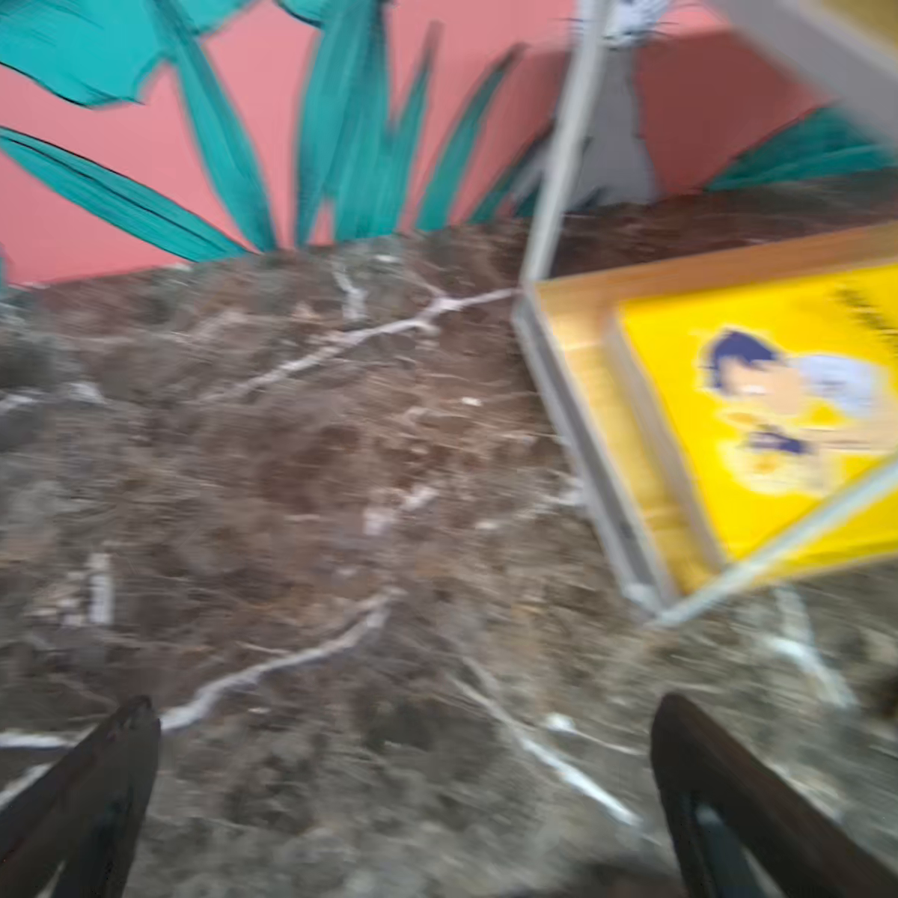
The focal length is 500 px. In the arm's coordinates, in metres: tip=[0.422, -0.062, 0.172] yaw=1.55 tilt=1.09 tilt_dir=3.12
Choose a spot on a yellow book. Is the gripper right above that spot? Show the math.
Yellow book: pixel (782, 379)
Spot straight below the gripper: (396, 781)
Offset right in the image ≈ 0.199 m
Offset up in the image ≈ 0.155 m
Image right, in the arm's axes = (cos(yaw), sin(yaw)) = (cos(1.55), sin(1.55)) = (0.021, 1.000)
Image up, in the arm's axes = (-sin(yaw), cos(yaw)) = (-1.000, 0.021)
Move = offset right × image right + offset up × image up = 0.199 × (0.021, 1.000) + 0.155 × (-1.000, 0.021) = (-0.151, 0.202) m
Goal = tip + move = (0.422, -0.062) + (-0.151, 0.202) = (0.271, 0.140) m
Length of the move = √((-0.151)² + 0.202²) = 0.252 m
Lined up (within 0.02 m)? 0.252 ≥ 0.02, so no
